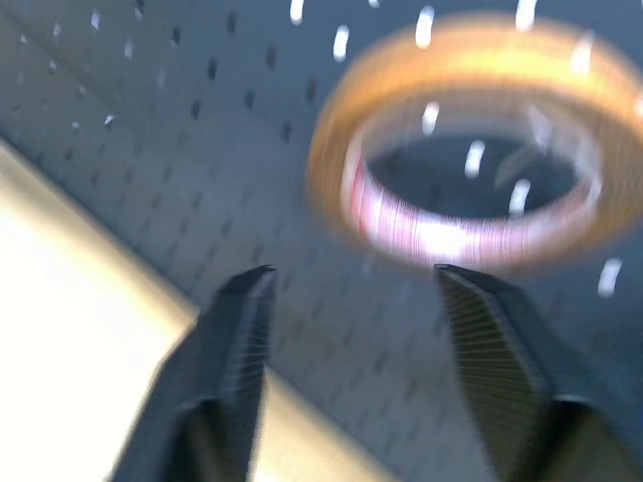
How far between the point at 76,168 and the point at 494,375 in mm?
263

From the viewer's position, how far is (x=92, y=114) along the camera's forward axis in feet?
0.72

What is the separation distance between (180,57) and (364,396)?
0.20 metres

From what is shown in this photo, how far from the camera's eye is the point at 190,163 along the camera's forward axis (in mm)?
204

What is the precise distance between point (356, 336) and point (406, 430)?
0.07 meters

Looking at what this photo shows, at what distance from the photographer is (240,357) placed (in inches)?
2.58

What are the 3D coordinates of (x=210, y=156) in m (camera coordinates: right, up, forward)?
(-0.052, 0.041, 0.195)

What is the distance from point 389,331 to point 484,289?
0.13 metres

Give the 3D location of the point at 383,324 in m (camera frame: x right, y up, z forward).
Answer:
(0.033, -0.042, 0.199)

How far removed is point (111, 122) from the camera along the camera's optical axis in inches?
8.54

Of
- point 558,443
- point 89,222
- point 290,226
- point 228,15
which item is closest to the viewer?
point 558,443

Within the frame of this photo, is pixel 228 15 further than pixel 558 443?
Yes

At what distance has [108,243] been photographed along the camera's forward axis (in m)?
0.26

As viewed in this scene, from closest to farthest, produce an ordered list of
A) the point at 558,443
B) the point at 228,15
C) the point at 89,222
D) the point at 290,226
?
the point at 558,443, the point at 228,15, the point at 290,226, the point at 89,222

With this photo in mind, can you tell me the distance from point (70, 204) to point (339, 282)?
0.621ft

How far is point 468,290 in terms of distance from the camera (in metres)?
0.08

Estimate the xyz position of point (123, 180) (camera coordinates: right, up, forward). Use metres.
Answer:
(-0.115, 0.036, 0.235)

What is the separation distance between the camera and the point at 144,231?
9.72 inches

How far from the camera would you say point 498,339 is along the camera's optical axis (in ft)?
0.23

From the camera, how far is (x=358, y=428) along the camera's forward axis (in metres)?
0.24

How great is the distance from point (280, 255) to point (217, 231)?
0.04 meters

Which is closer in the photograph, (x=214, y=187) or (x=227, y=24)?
(x=227, y=24)

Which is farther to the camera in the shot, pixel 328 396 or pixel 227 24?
pixel 328 396
